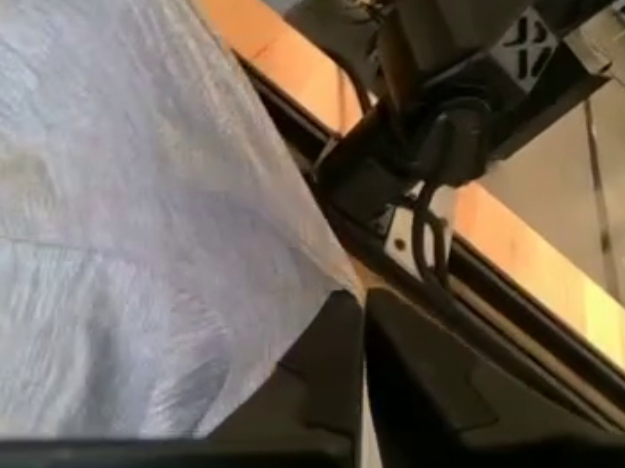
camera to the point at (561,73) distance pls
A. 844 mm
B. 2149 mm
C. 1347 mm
B.

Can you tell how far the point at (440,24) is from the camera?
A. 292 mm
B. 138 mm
A.

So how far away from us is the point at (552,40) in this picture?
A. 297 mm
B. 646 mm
A.

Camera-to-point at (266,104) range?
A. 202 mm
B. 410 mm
B.

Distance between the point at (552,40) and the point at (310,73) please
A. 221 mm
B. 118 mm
A.

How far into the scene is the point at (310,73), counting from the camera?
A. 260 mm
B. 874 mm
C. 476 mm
C.

